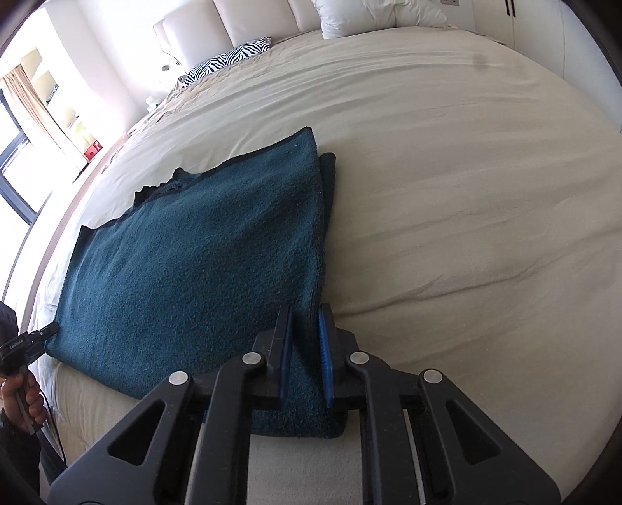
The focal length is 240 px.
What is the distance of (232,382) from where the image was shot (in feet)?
0.214

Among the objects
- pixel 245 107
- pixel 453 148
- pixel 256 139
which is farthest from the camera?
pixel 245 107

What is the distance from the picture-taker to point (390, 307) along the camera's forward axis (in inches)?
5.72

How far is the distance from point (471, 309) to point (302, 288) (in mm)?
112

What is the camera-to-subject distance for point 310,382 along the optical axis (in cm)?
11.3

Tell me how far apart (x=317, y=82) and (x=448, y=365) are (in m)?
0.510

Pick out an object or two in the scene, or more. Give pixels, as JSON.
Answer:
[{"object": "curtain", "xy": [23, 101]}]

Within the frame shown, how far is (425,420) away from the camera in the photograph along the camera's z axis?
0.053 meters

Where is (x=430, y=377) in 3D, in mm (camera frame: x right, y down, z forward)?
(43, 43, 64)

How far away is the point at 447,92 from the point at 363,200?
0.275m

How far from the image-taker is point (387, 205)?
19.4 cm

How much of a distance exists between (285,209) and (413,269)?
109 mm

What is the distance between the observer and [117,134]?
145.7 cm

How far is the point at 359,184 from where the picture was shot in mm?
218

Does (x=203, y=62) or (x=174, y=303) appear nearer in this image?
(x=174, y=303)

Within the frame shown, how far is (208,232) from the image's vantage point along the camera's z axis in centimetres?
20.4

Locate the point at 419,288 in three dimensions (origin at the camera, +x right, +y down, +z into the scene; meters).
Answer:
(0.078, 0.026, 0.146)

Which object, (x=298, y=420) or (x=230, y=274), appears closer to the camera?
(x=298, y=420)
